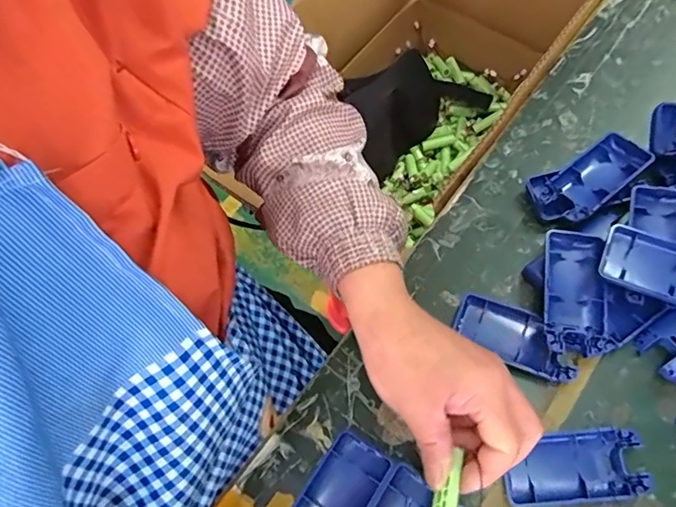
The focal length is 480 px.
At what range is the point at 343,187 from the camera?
0.995 feet

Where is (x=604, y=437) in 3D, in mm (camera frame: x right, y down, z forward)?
(183, 126, 301)

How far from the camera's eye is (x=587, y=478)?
29.7 centimetres

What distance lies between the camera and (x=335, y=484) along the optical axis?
1.048 feet

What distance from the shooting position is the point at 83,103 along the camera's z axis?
0.622 ft

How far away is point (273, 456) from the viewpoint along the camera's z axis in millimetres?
340

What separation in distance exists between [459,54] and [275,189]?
543mm

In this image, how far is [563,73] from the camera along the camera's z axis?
455mm

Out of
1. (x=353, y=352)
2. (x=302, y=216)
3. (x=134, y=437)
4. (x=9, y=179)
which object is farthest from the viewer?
(x=353, y=352)

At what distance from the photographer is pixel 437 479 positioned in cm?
25.7

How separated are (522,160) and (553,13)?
0.273 meters

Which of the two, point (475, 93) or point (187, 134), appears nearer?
point (187, 134)

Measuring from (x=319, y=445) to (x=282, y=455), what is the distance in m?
0.027

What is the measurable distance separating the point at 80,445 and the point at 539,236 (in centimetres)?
33.9

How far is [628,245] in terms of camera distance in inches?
12.91

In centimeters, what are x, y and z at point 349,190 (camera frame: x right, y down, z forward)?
(0.9, -3.9, 30.2)

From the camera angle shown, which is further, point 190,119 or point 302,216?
point 302,216

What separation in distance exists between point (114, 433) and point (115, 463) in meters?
0.021

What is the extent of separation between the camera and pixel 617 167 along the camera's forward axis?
38.0 centimetres

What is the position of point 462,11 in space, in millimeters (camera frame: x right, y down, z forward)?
(181, -347, 687)

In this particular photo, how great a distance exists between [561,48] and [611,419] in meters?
0.370

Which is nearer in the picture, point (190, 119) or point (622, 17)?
point (190, 119)

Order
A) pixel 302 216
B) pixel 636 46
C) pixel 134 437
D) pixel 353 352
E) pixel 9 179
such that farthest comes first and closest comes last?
pixel 636 46, pixel 353 352, pixel 302 216, pixel 134 437, pixel 9 179
